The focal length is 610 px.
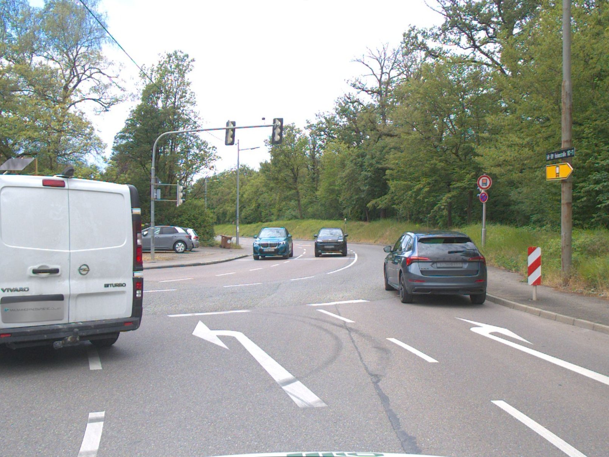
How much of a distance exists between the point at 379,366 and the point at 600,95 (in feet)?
59.9

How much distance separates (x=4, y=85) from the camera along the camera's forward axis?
126ft

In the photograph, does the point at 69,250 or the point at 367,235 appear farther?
the point at 367,235

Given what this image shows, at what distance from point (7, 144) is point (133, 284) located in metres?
33.7

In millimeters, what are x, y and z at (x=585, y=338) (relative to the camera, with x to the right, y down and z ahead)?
(4014, 1496, 8807)

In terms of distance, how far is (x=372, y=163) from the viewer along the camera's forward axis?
66.7m

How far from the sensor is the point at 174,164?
4514cm

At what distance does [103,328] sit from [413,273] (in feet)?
23.2

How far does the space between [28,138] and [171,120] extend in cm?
1225

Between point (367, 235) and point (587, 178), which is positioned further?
point (367, 235)

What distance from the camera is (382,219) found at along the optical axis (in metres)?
67.2

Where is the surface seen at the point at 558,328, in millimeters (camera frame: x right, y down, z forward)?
(4038, 1504, 9766)

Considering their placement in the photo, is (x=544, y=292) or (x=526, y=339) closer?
(x=526, y=339)

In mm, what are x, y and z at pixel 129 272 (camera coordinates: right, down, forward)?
(-1904, 457, 6702)

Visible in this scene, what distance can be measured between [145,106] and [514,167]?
33.3m

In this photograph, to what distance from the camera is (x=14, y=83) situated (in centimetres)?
3720

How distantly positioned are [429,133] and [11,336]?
153ft

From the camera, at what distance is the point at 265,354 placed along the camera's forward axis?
23.6 feet

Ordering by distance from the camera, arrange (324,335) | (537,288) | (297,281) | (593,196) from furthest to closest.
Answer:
(593,196)
(297,281)
(537,288)
(324,335)

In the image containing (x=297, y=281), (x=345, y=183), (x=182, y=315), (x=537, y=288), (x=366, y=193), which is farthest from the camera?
(x=345, y=183)

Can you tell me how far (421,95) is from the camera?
45.2 meters

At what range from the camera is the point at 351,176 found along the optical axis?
75.2 meters

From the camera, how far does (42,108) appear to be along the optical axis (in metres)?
40.6
